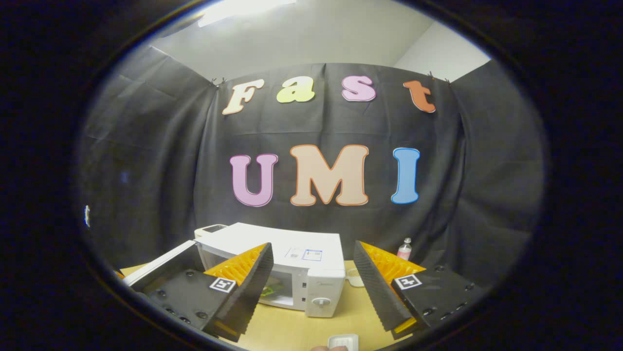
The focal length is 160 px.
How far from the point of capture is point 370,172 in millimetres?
724

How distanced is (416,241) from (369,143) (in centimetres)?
67.4

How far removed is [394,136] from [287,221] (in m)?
0.753

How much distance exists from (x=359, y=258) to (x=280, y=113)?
0.886m

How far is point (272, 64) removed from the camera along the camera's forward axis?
36.96 inches

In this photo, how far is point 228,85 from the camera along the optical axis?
93.3 centimetres

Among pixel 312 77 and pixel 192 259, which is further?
pixel 312 77

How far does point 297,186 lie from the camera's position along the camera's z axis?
0.766 metres

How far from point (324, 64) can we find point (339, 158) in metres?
0.806

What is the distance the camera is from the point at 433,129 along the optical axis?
0.656 metres

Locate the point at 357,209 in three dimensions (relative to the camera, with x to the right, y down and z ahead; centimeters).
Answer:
(22.3, 17.2, 72.7)

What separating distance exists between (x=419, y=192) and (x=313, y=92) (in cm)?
86.5

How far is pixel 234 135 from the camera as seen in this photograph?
859mm

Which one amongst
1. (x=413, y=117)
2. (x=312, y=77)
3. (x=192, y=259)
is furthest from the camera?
(x=312, y=77)

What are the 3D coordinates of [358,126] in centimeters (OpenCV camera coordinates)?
(24.2, -30.7, 74.4)

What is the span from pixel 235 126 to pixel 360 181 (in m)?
0.834

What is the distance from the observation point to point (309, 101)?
0.793 meters

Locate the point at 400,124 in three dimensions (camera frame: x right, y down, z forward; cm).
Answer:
(47.9, -33.3, 70.2)

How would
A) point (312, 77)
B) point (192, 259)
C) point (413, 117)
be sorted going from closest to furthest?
point (192, 259), point (413, 117), point (312, 77)

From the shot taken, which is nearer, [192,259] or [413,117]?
[192,259]

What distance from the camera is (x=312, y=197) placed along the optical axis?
0.755 metres

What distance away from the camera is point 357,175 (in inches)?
28.77

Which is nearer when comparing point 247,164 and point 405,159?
point 405,159
